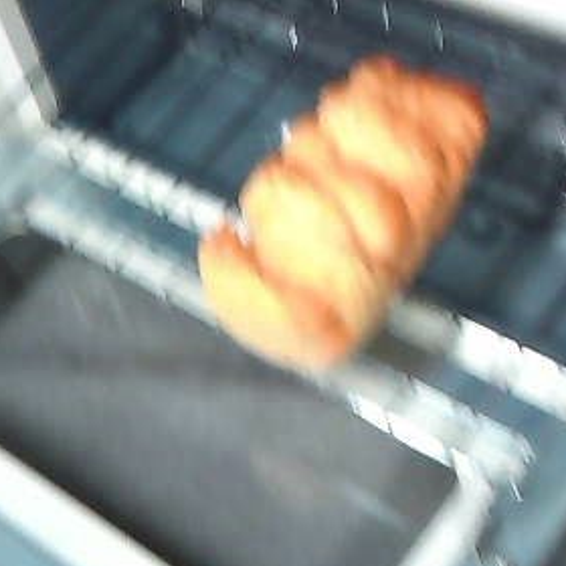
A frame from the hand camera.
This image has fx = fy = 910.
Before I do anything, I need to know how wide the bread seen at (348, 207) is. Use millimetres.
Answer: 57 millimetres.
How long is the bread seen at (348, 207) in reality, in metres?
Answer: 0.111 metres.
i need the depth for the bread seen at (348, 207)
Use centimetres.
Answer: 26.8 centimetres.
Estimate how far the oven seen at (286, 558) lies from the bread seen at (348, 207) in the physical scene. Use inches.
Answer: 5.7 inches.
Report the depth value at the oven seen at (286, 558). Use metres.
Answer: 0.352 metres.
